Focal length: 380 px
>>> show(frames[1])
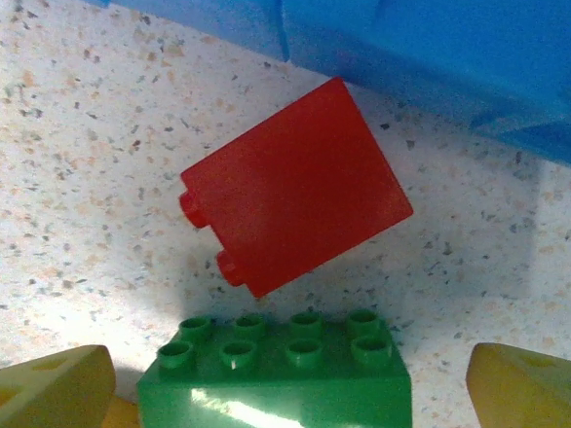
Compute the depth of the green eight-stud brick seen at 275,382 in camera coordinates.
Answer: about 3.4 inches
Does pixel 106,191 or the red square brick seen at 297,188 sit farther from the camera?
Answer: pixel 106,191
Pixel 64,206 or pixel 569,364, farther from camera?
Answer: pixel 64,206
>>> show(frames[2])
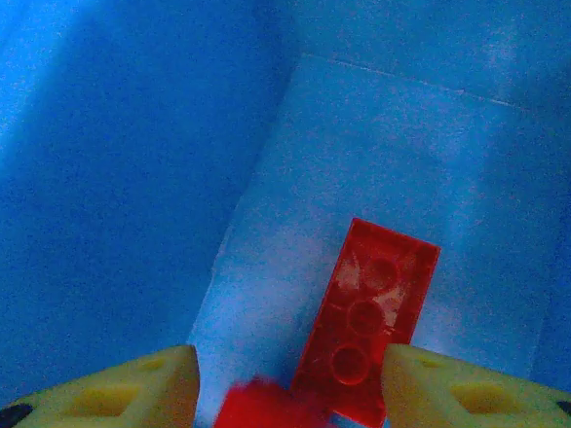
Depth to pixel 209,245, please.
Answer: about 6.0 inches
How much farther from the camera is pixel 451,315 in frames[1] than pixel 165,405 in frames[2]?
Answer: 1.7 inches
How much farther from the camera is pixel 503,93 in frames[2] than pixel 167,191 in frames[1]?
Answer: 1.8 inches
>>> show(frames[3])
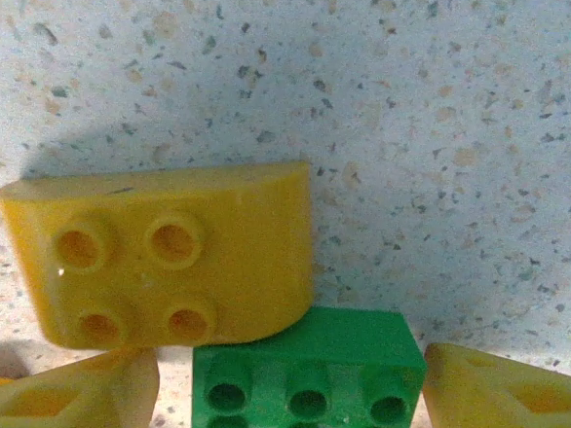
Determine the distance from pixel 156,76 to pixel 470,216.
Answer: about 2.9 inches
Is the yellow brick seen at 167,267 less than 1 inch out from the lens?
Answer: no
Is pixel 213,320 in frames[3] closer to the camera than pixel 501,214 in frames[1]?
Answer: yes
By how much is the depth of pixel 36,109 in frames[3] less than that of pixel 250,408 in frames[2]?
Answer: 1.4 inches
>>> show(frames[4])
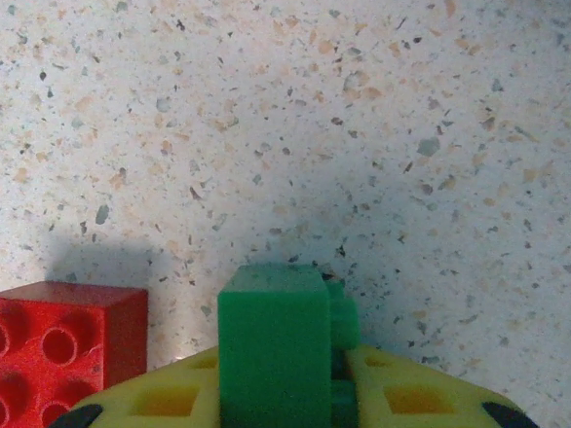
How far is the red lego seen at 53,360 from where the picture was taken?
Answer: about 3.2 inches
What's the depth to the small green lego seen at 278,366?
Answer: about 2.6 inches
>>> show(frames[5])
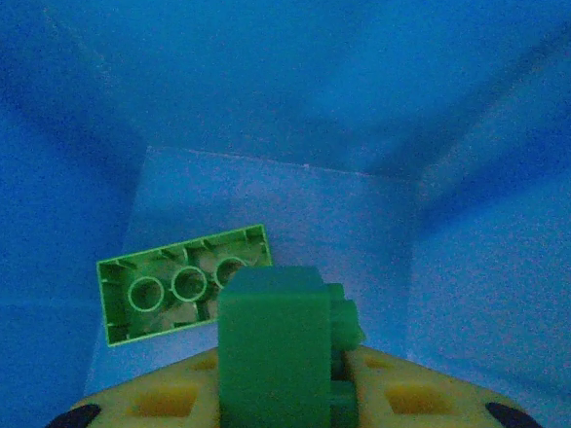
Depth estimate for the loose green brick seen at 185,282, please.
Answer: about 5.9 inches
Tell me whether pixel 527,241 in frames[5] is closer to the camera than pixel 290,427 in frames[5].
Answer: no
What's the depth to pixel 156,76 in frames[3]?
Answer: about 3.0 inches
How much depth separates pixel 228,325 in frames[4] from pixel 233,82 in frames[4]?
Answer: about 1.2 inches
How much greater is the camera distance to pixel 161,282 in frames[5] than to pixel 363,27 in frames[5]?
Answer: about 2.1 inches
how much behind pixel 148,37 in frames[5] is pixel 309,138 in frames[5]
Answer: about 1.6 inches
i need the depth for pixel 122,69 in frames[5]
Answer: about 4.7 inches
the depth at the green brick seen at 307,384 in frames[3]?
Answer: about 2.9 inches
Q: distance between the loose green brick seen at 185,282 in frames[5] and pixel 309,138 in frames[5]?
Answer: about 2.9 inches
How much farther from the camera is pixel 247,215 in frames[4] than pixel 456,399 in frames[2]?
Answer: 1.0 inches
